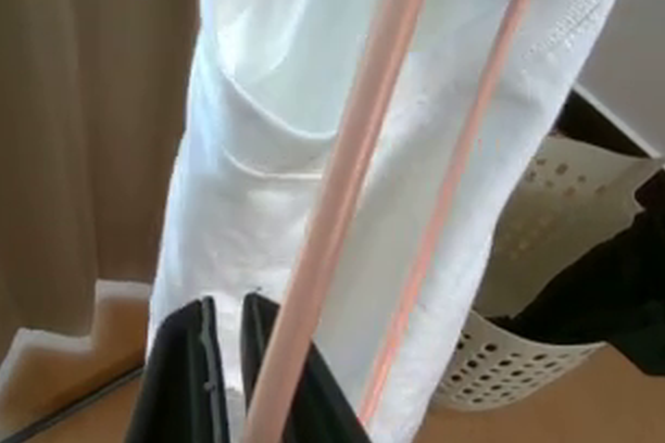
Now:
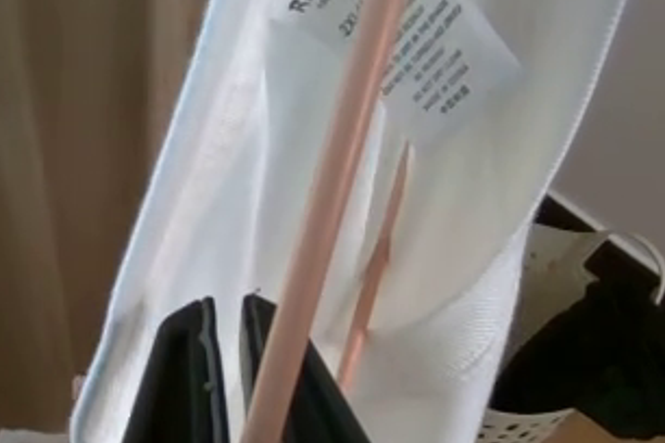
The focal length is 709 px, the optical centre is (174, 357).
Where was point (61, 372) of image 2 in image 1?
[86, 275]
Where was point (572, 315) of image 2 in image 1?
[616, 245]
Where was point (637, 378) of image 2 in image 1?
out of view
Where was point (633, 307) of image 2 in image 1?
out of view
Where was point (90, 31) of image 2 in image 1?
out of view
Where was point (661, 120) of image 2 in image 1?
out of view
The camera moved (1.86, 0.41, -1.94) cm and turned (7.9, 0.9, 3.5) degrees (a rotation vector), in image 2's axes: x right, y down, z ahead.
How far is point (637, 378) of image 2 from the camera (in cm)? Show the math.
Same point in image 1: out of view, so can't triangulate
Depth ≈ 97.9 cm
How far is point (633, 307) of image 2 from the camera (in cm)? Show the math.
Same point in image 1: out of view, so can't triangulate
Depth ≈ 103.0 cm
